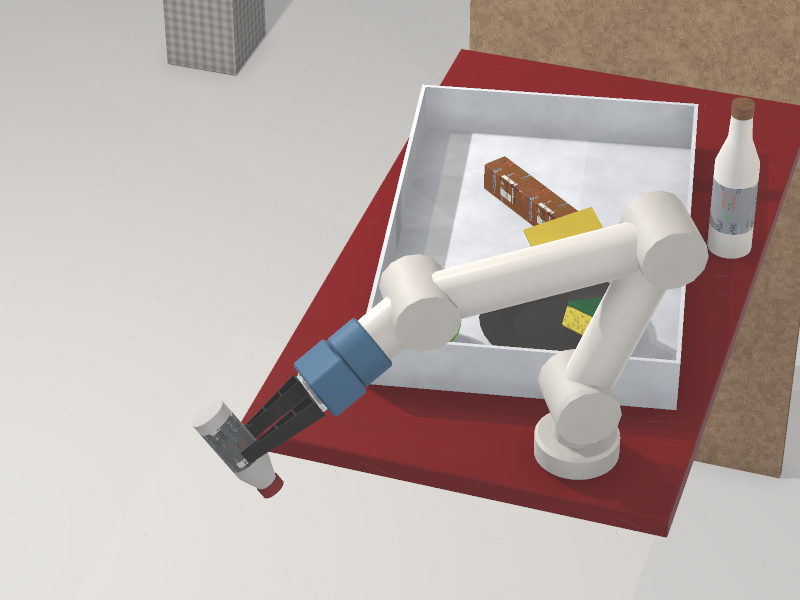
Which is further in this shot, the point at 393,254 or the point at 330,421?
the point at 393,254

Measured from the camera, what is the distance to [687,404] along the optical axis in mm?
2967

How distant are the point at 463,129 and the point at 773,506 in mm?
976

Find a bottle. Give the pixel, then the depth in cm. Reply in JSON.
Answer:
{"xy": [233, 445], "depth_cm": 274.2}

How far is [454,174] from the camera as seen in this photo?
337.3 centimetres

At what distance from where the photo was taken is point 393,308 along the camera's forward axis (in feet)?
9.015

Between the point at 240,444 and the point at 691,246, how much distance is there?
56.9cm

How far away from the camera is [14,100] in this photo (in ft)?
16.531

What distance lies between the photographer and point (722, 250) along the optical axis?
10.529 ft

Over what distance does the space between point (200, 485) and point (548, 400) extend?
134.9cm

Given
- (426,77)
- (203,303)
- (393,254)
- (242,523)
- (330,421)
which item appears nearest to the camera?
(330,421)

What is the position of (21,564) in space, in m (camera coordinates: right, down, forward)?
(-0.626, 0.438, 3.901)

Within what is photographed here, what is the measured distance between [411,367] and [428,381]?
0.030m

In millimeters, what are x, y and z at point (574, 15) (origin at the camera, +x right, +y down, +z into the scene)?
(270, -441, 3652)

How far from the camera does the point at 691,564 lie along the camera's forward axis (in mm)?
3895

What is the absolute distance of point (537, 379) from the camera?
9.710 feet

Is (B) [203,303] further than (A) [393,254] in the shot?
Yes

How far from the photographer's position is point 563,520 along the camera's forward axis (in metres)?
3.981
